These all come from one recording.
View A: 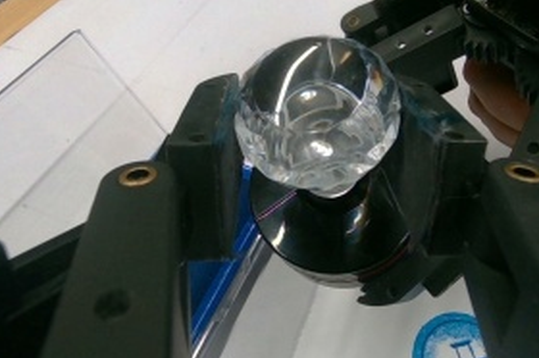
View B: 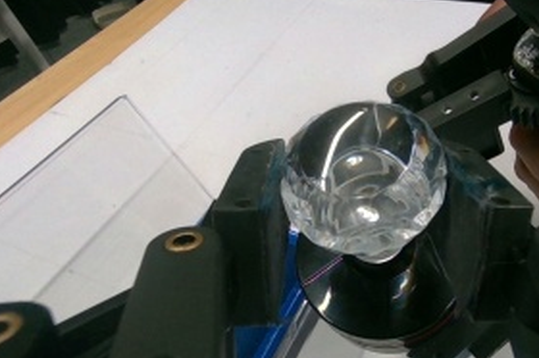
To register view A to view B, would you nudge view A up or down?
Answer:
down
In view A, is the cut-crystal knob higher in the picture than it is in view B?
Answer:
yes
